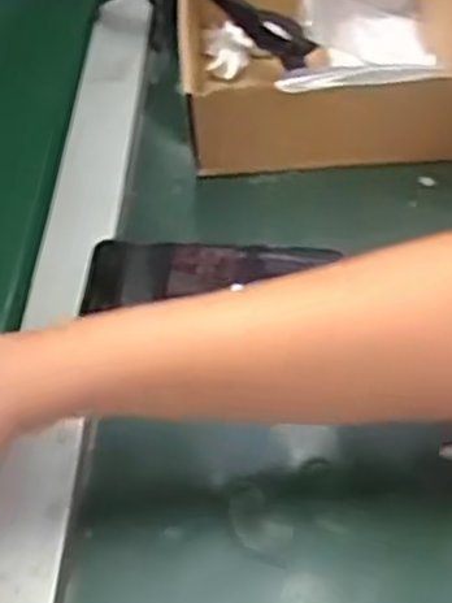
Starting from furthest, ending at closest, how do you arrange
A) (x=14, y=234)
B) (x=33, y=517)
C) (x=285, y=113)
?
(x=14, y=234) → (x=285, y=113) → (x=33, y=517)

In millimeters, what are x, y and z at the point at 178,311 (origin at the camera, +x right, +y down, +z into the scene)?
(-22, 4, 393)

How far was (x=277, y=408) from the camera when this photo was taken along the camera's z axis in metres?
0.406

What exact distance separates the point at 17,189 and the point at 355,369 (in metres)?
0.484

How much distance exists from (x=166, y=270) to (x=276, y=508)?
175 millimetres

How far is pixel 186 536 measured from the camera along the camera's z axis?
44.4cm

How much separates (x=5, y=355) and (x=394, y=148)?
1.137ft

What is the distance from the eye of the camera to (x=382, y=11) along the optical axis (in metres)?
0.737

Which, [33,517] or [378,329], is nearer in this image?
[378,329]

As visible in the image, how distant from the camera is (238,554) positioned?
1.426 ft

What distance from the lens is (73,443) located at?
0.474m

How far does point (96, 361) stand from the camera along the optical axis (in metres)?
0.387

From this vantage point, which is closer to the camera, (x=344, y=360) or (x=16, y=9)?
(x=344, y=360)

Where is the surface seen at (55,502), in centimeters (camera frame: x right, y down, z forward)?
(-9.0, 10.6, 45.3)

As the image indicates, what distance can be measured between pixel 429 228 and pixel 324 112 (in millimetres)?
108

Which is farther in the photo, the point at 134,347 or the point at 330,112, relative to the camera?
the point at 330,112

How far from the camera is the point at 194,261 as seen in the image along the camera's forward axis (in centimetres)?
55.7

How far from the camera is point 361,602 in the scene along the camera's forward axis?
40.9 centimetres

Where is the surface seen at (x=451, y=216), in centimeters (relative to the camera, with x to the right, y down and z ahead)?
(15.6, -5.9, 60.6)

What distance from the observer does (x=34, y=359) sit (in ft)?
1.263

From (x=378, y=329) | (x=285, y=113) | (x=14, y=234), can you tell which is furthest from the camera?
(x=14, y=234)

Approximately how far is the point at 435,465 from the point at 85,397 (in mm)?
195

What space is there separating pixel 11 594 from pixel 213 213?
30.5cm
